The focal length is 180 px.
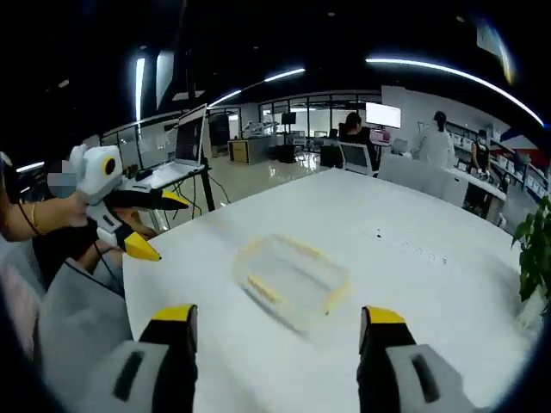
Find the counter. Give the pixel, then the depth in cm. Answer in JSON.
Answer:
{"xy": [413, 258], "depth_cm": 34.4}

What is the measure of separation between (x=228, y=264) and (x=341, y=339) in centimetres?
27.4

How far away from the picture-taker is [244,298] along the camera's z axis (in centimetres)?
30.2

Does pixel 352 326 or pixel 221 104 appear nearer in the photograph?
pixel 352 326

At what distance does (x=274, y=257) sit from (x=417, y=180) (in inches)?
36.02

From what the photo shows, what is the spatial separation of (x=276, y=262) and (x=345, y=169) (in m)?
2.034

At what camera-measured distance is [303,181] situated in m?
0.881

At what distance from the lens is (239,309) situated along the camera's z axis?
0.280m

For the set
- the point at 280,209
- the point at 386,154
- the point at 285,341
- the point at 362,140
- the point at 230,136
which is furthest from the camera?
the point at 230,136

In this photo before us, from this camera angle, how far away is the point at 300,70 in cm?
296.6

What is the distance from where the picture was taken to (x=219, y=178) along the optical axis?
3534 mm

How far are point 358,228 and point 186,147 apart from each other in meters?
0.735

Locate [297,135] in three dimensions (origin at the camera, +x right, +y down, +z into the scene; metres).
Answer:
(0.561, -2.322, 4.555)

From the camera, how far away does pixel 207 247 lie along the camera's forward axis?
437 millimetres

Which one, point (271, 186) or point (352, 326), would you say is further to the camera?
point (271, 186)

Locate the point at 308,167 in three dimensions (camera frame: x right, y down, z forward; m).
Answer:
(0.715, -1.197, 3.929)

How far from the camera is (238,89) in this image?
4.051 metres

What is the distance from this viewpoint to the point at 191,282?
0.332m
